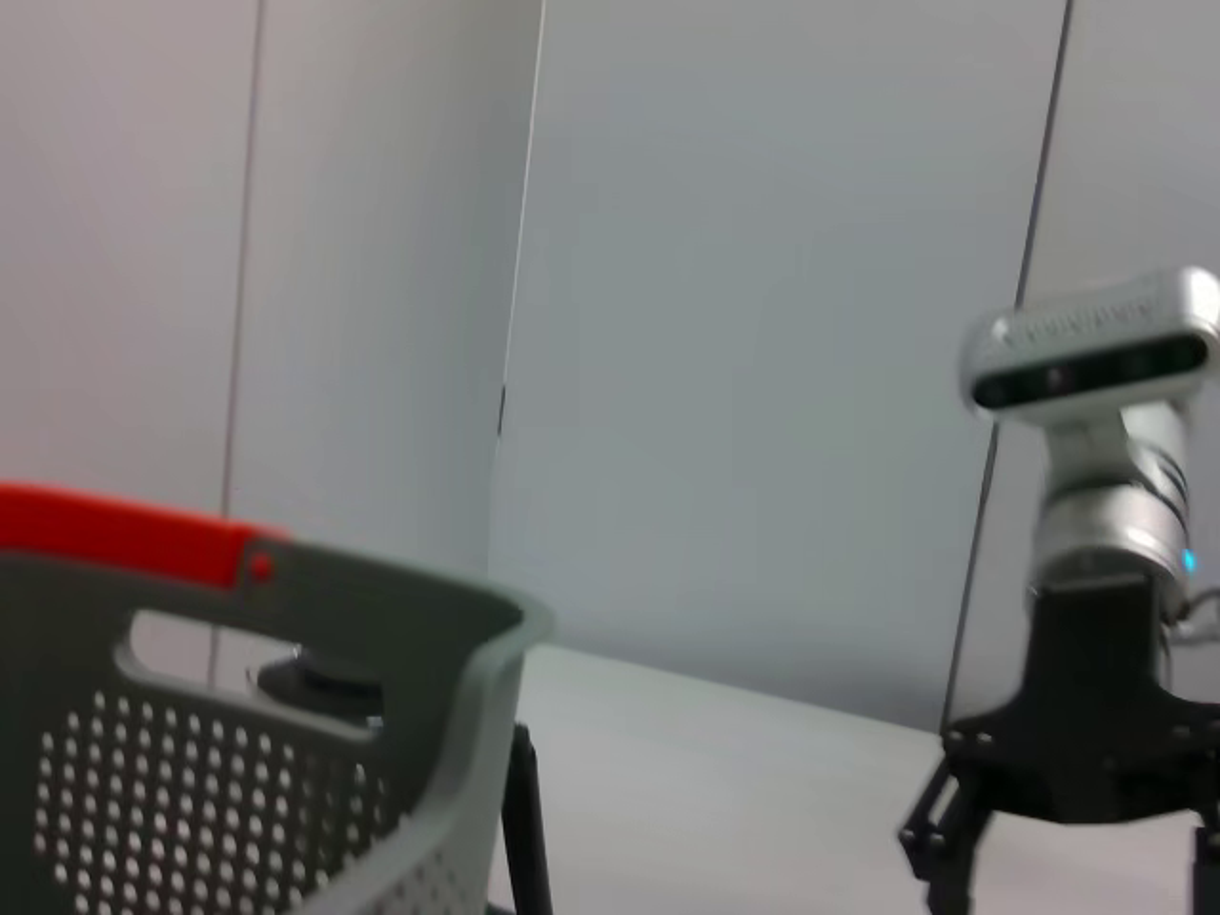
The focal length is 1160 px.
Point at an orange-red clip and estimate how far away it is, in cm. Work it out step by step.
Pixel: (134, 536)
Endpoints: (119, 567), (131, 501)
Size in the image = sqrt((131 - 119)^2 + (567 - 501)^2) = 67 px
True size ≈ 2.4 cm
Depth = focal length * true size / size in the image = 1160 * 2.4 / 67 = 41.6 cm
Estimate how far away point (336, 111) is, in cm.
64.9
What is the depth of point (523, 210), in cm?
93.1
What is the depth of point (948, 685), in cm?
90.3
